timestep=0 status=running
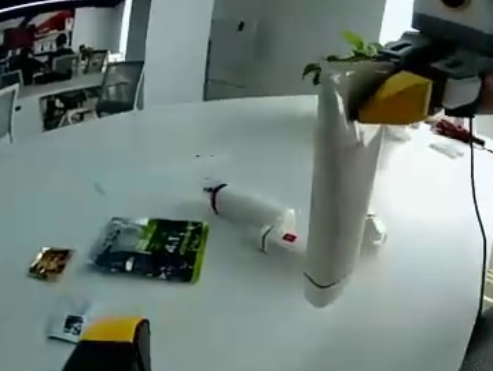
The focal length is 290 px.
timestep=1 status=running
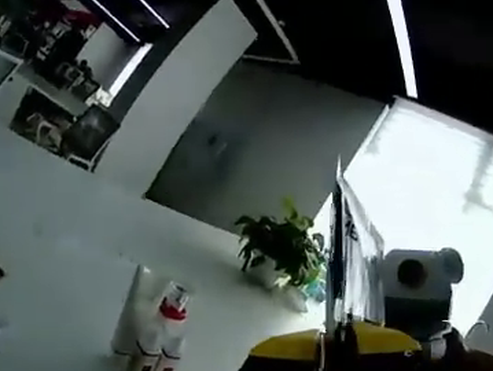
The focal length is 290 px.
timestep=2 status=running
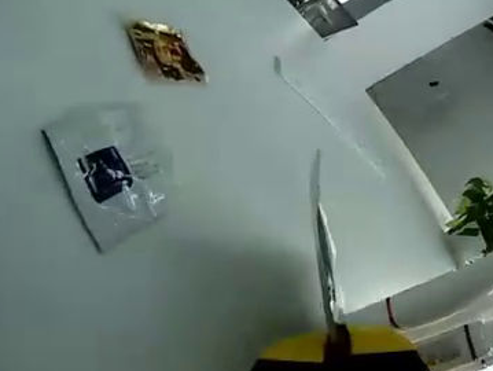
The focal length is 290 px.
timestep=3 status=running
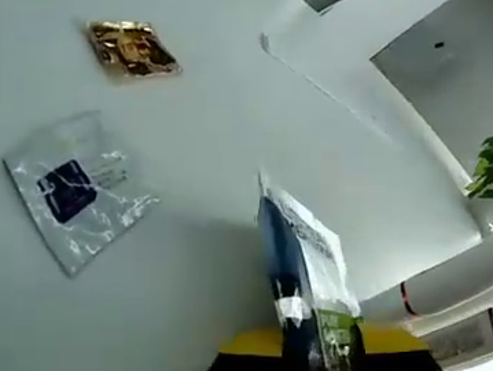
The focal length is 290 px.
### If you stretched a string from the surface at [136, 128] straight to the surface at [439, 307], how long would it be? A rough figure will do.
21 cm

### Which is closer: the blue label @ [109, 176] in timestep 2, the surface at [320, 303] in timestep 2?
The blue label @ [109, 176] in timestep 2

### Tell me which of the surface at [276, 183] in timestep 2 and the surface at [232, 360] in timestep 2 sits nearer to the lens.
The surface at [232, 360] in timestep 2

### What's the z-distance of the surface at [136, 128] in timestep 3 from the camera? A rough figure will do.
15 cm

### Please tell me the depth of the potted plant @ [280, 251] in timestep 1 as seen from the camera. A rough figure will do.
112 cm

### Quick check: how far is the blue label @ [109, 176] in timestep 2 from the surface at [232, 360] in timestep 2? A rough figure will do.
10 cm

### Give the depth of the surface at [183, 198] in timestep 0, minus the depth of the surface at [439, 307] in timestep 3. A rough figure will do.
35 cm

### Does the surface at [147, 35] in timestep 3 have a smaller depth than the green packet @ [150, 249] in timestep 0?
Yes

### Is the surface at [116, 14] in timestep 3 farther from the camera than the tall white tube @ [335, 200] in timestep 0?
Yes

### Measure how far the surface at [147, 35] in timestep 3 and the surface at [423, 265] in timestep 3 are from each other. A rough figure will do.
36 cm

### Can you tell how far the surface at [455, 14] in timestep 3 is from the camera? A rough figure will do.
240 cm

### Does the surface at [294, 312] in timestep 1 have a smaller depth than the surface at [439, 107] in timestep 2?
Yes

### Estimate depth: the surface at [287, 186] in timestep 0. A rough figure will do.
55 cm

